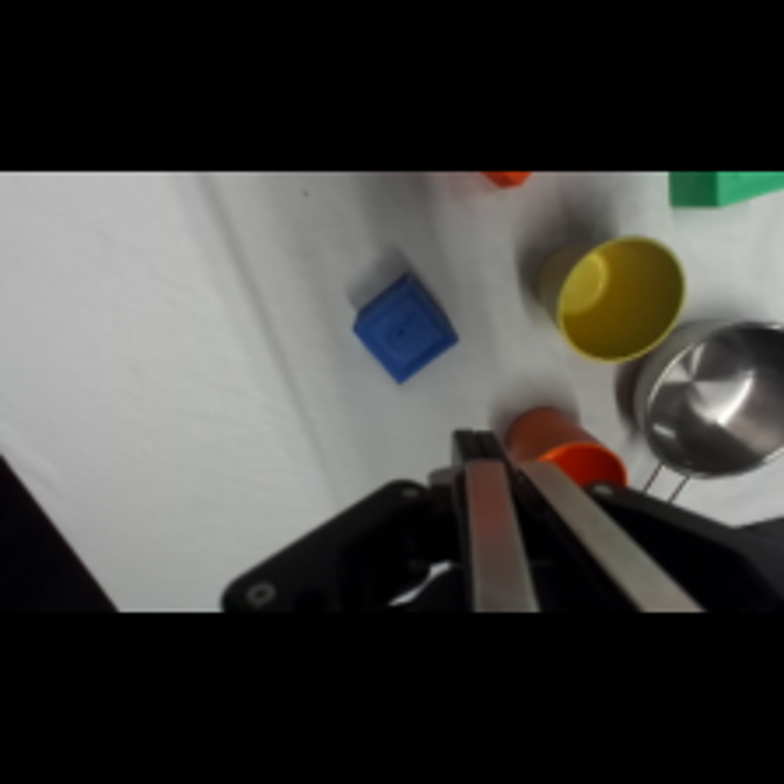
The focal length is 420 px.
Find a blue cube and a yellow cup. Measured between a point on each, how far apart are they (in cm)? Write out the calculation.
Blue cube: at (404, 327), depth ≈ 30.6 cm
Yellow cup: at (617, 299), depth ≈ 32.6 cm
Offset across the image ≈ 16.7 cm
Depth offset = 32.6 - 30.6 = 2.0 cm
Total distance = √(offset across the image² + depth offset²) = √(16.7² + 2.0²) = 16.8 cm
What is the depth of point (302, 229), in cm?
32.6
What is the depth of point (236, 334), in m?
0.358
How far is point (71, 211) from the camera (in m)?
0.321
